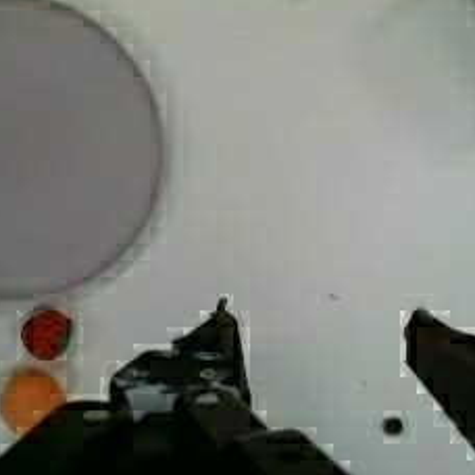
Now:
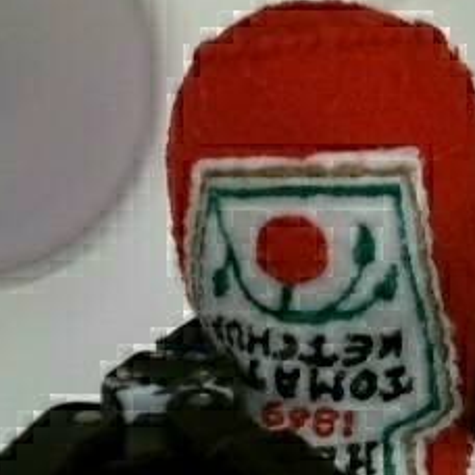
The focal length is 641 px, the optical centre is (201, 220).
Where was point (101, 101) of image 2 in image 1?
[80, 190]
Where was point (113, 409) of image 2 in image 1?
on the gripper
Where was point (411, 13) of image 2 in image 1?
[291, 46]
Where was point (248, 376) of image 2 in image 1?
moved
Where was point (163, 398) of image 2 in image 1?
on the gripper
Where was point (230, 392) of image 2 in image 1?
on the gripper
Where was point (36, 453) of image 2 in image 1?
on the gripper
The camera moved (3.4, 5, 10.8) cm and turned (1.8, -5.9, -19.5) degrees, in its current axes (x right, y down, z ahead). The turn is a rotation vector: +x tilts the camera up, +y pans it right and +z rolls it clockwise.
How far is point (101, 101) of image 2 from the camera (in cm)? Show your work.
Match in image 1: (80, 190)
Lens distortion: small
With the camera's turn undone = (80, 190) rotated by (-1.8, 5.9, 19.5) degrees = (159, 183)
Disparity in y = 183 - 101 = 82 px
Pixels from centre = 183 - 220 = -37 px
Depth = (focal length × move down - pixels from centre × move ahead) / disparity = (641 × 5 - (-37) × 10.8) / 82 = (3205 - (-399.6)) / 82 = 3604.6 / 82 = 44.0 cm
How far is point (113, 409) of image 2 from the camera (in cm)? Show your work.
Match in image 1: it moves with the camera, so can't triangulate
Depth by eye ≈ 10.6 cm
